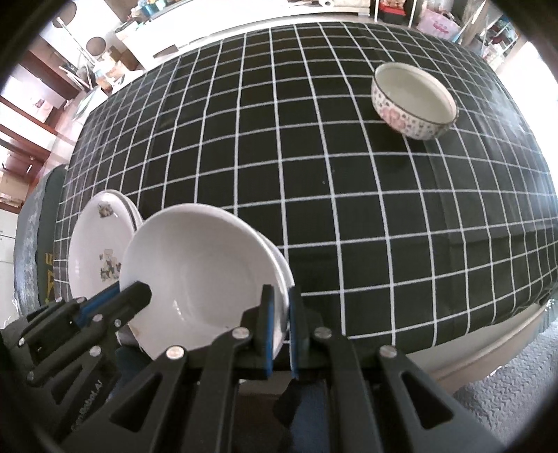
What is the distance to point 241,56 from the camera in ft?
0.886

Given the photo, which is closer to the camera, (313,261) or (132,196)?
(313,261)

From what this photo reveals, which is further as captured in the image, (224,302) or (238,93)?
(238,93)

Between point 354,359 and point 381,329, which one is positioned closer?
point 354,359

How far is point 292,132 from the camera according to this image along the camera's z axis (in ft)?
0.743

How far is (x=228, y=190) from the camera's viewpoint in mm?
227

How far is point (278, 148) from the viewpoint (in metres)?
0.226

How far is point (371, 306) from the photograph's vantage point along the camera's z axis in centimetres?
18.3

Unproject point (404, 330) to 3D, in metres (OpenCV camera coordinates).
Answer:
(0.125, 0.095, 0.172)

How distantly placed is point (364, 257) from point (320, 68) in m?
0.274

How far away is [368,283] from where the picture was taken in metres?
0.188

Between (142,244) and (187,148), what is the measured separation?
18.3 centimetres

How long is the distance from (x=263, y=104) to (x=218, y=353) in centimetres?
27.8

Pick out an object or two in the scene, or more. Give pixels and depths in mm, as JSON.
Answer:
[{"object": "flower-patterned bowl", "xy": [413, 101], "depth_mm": 180}, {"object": "white bowl", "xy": [195, 272], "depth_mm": 146}, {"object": "white grid", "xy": [314, 192], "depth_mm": 211}]

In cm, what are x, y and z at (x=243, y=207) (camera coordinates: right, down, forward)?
(-3.8, -3.0, 22.1)

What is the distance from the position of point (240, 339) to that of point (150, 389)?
1.55 inches

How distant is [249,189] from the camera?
0.731 feet

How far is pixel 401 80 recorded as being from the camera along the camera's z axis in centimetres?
17.4
